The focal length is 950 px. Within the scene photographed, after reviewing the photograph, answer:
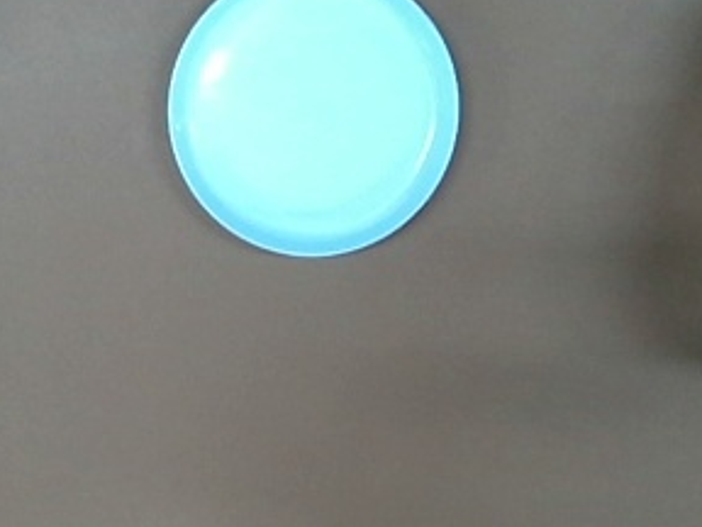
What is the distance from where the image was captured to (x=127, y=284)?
63.6cm

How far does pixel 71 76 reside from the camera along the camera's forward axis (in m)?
0.613

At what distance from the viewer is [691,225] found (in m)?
0.649

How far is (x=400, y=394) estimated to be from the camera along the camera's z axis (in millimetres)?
657

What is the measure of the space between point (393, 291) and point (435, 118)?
118 millimetres

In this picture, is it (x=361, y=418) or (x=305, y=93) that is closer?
(x=305, y=93)

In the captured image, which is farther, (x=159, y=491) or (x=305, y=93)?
(x=159, y=491)

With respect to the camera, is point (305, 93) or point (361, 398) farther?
point (361, 398)

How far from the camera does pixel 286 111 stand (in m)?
0.617

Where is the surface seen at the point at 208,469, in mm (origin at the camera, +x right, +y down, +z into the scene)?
(-101, 146, 659)

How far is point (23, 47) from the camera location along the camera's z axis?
1.995 feet

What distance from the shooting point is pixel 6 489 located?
0.654m

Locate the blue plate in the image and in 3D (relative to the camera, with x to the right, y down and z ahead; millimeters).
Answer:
[313,108], at (-26, -100, 618)

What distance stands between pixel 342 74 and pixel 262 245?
4.80 inches

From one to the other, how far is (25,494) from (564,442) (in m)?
0.383

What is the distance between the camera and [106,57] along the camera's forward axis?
0.612 metres

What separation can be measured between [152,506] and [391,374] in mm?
195

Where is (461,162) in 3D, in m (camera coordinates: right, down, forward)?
(0.072, -0.066, 0.635)
